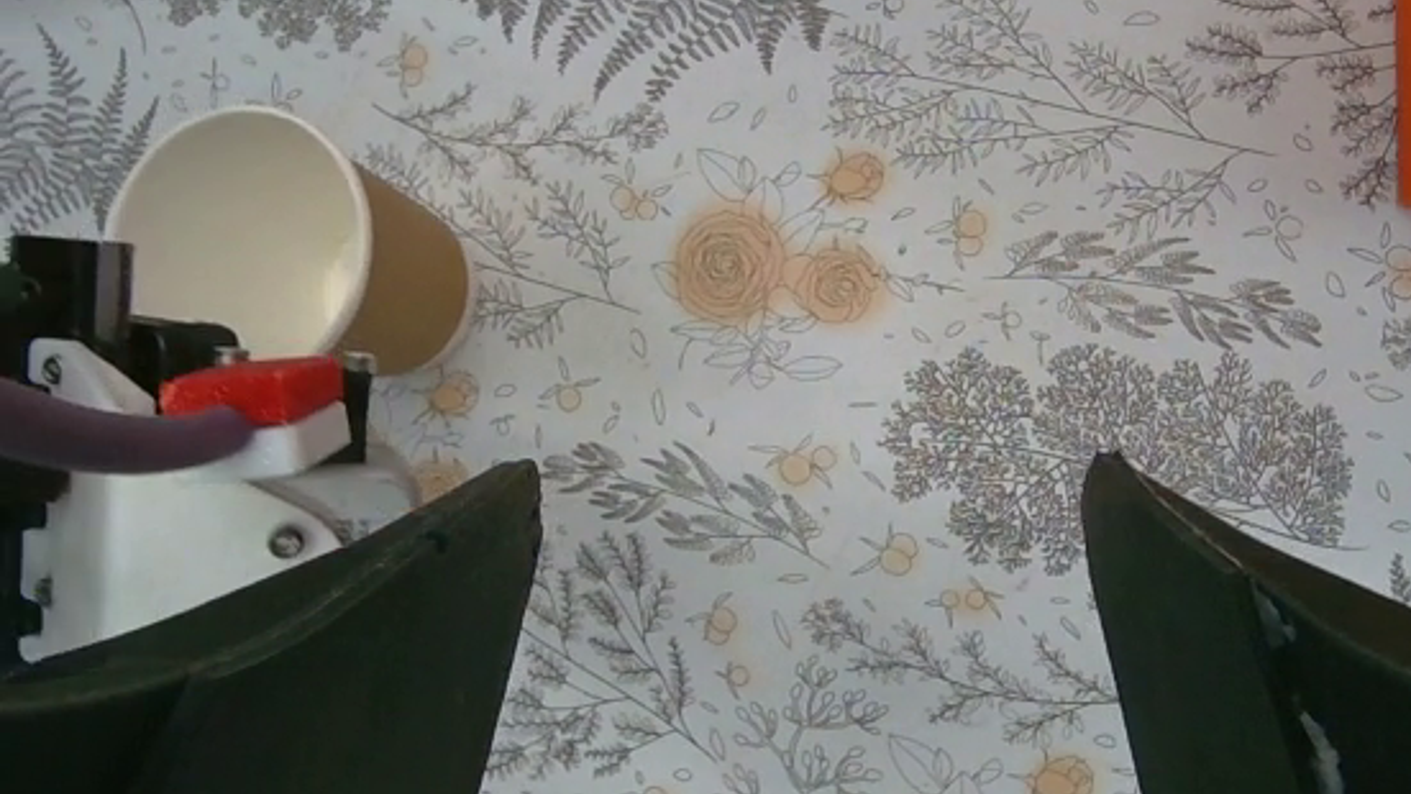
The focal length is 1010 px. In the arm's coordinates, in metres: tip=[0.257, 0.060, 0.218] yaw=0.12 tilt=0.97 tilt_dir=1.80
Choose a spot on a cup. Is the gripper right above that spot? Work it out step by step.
Cup: pixel (265, 234)
Spot straight below the gripper: (913, 460)
Gap right in the image ≈ -0.205 m
Gap up in the image ≈ 0.073 m
Image right, in the arm's axes = (cos(yaw), sin(yaw)) = (cos(0.12), sin(0.12)) = (0.993, 0.120)
Image up, in the arm's axes = (-sin(yaw), cos(yaw)) = (-0.120, 0.993)
Move = gap right × image right + gap up × image up = -0.205 × (0.993, 0.120) + 0.073 × (-0.120, 0.993) = (-0.212, 0.048) m
New position = tip + move = (0.257, 0.060) + (-0.212, 0.048) = (0.045, 0.108) m
Length of the move = √((-0.212)² + 0.048²) = 0.217 m
Lined up (within 0.02 m)? 0.217 ≥ 0.02, so no
